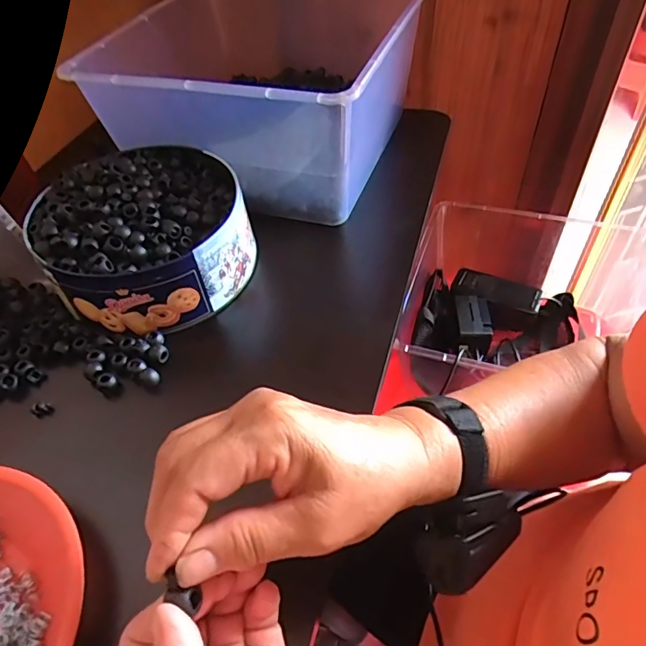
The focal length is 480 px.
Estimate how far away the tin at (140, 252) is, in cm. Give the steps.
Endpoints: (24, 241), (256, 241)
Physical span ≈ 21.1 cm
Span in the image = 256 − 24 = 232 px
Depth = focal length × physical span ÷ span in the image = 480 × 21.1 ÷ 232 = 43.7 cm
